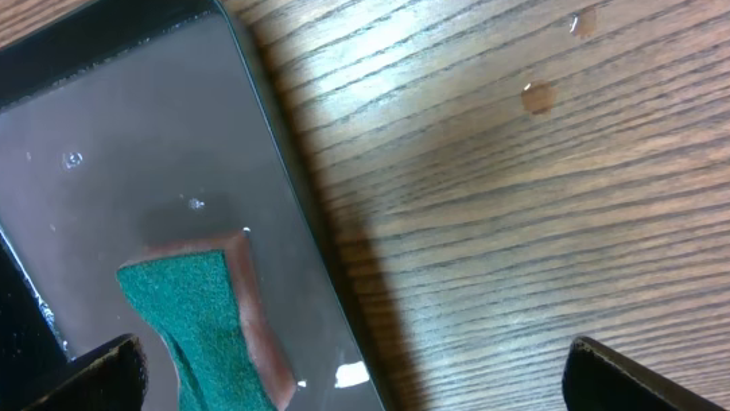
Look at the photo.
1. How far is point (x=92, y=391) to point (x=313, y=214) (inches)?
approximately 4.8 inches
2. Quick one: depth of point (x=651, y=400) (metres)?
approximately 0.070 metres
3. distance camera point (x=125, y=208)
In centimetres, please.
approximately 21.2 centimetres
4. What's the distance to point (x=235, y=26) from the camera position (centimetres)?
approximately 15.8 centimetres
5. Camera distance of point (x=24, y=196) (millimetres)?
approximately 217 millimetres
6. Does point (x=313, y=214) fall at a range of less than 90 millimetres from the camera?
nope
